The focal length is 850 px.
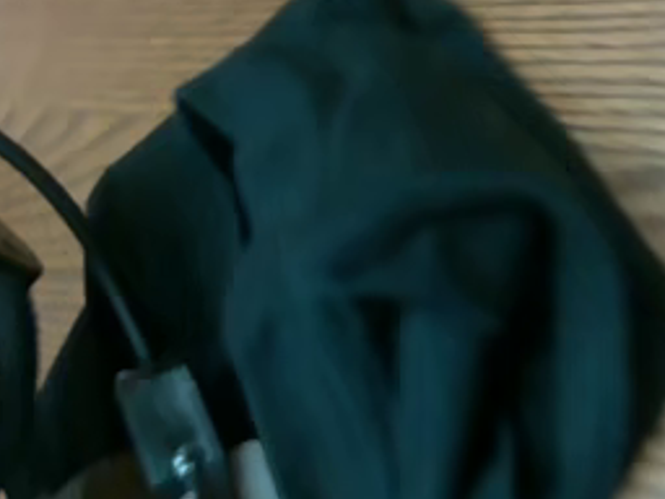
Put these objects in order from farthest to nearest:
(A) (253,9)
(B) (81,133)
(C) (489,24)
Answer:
(B) (81,133), (A) (253,9), (C) (489,24)

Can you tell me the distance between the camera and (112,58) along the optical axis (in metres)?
0.378

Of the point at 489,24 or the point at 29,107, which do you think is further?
the point at 29,107

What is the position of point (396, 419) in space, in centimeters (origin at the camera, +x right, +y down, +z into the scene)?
(1.6, 4.2, 20.3)

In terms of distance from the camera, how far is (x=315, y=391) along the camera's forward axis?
0.689ft

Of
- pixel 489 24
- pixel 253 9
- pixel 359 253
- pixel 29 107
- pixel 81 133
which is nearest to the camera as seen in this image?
pixel 359 253

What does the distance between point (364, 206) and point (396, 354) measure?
36mm

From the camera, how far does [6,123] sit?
0.429 m

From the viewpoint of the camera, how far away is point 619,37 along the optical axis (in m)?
0.227

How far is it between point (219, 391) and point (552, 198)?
0.408 ft

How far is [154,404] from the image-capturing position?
0.231m

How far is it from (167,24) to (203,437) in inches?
7.73

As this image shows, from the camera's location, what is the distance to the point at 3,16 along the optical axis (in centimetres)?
44.6

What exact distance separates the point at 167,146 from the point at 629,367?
0.590 ft

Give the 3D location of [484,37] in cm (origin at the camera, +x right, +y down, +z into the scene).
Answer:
(4.6, -6.3, 25.4)

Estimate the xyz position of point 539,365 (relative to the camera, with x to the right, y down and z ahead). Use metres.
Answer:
(0.051, 0.028, 0.202)

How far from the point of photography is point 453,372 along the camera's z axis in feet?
0.637

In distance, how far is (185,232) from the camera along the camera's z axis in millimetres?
291

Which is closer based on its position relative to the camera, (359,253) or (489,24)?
(359,253)

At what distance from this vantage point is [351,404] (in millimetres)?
206

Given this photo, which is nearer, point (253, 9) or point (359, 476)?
point (359, 476)

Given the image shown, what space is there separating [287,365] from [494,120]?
0.084 m
